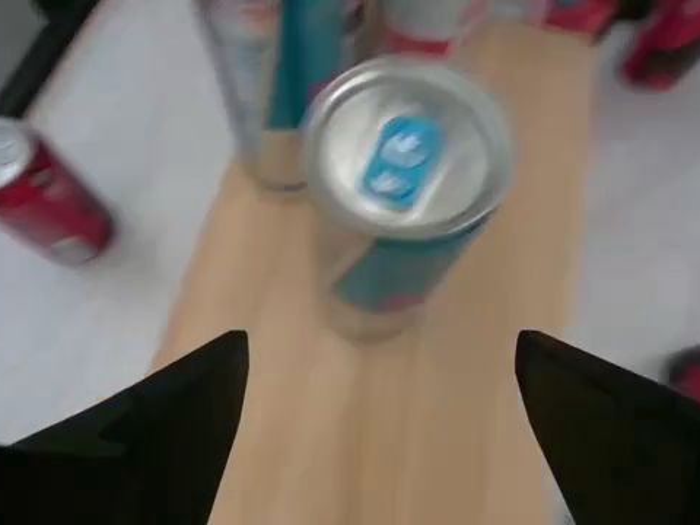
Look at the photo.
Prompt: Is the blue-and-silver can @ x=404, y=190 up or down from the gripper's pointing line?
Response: up

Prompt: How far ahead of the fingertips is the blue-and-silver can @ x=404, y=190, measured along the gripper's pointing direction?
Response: about 0.5in

